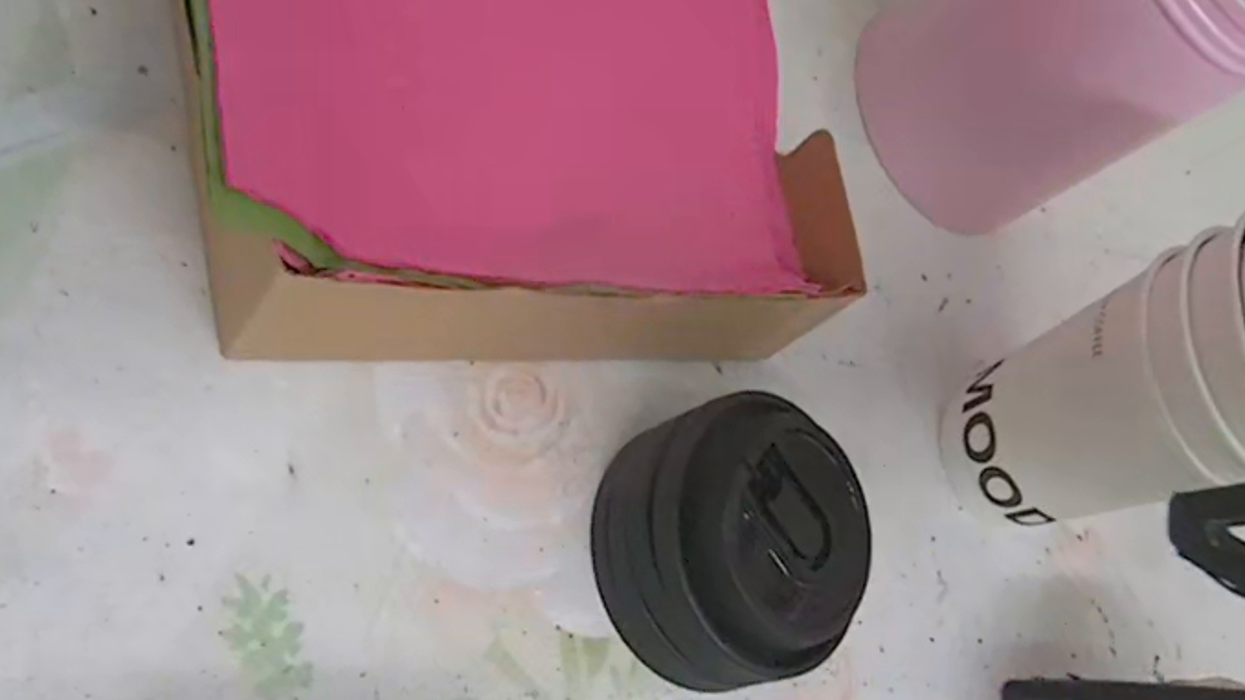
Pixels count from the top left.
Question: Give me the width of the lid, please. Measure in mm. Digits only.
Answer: 96

